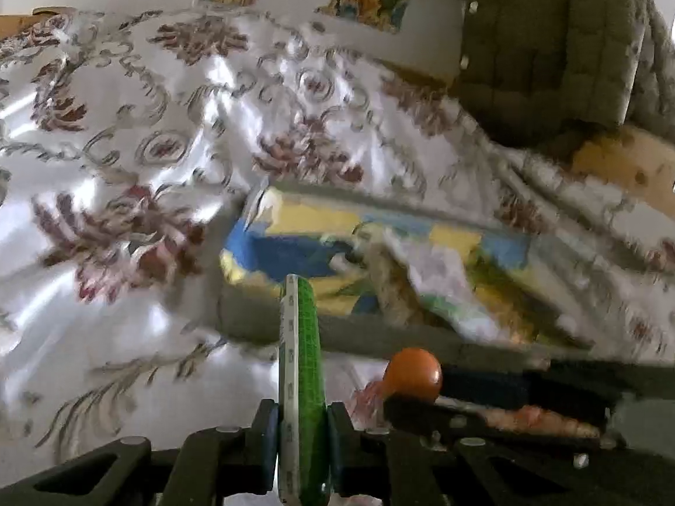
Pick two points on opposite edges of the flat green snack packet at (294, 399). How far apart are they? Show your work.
True size ≈ 1.6 cm
Edges: (278, 401), (325, 397)
Size in the image = sqrt((325 - 278)^2 + (401 - 397)^2) = 47 px
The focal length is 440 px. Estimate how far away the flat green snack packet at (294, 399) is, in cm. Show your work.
Distance from the camera = focal length * true size / size in the image = 440 * 1.6 / 47 = 15.0 cm
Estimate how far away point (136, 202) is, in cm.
36.8
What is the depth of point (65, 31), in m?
0.632
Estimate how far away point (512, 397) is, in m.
0.191
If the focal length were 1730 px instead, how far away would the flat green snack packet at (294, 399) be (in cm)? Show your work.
Distance from the camera = focal length * true size / size in the image = 1730 * 1.6 / 47 = 58.9 cm
